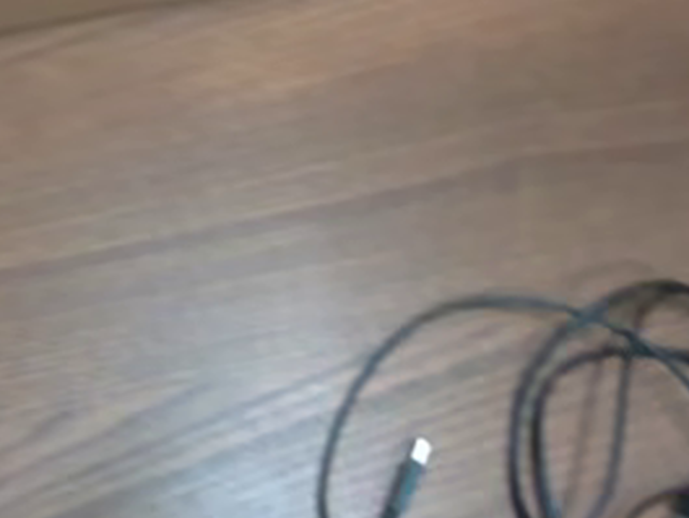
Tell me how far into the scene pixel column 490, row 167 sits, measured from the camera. 0.566 m
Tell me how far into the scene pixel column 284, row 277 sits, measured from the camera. 0.512 m
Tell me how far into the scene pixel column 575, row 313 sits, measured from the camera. 0.541 m
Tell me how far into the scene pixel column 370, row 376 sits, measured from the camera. 0.501 m
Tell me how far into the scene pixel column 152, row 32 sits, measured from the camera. 0.556 m
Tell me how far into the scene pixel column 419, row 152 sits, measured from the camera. 0.561 m
